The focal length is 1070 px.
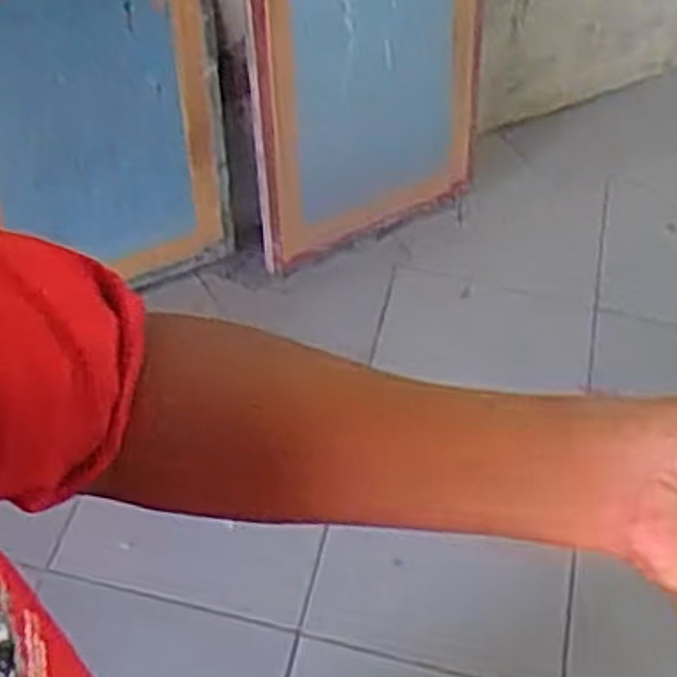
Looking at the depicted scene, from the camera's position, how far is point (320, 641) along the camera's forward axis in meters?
1.605

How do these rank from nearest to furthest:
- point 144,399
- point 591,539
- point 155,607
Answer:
1. point 591,539
2. point 144,399
3. point 155,607

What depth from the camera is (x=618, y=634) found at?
1.927 metres

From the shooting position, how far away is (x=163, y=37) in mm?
1646

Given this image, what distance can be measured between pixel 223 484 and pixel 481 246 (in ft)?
5.936

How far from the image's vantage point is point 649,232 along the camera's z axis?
88.32 inches

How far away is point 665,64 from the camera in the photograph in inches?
100.32

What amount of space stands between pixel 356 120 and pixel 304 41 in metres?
0.227

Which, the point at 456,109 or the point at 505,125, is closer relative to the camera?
the point at 456,109

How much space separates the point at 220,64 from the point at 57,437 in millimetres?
1411

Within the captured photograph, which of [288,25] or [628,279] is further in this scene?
[628,279]

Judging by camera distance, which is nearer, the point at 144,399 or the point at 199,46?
the point at 144,399

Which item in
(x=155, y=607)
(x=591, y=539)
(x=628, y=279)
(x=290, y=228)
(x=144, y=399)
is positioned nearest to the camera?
(x=591, y=539)

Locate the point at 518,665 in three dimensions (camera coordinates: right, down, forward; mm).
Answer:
(265, 482, 1589)

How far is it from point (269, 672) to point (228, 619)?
9.7 cm

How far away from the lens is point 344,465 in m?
0.440

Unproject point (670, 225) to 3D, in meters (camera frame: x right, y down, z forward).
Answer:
(0.700, -0.239, 2.248)

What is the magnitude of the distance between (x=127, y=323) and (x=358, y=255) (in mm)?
1678

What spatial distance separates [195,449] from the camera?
0.458 metres

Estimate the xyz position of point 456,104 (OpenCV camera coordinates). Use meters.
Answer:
(0.224, -0.443, 2.017)

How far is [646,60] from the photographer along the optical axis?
2.480 meters

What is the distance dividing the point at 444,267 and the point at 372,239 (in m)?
0.182

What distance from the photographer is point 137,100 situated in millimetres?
1691
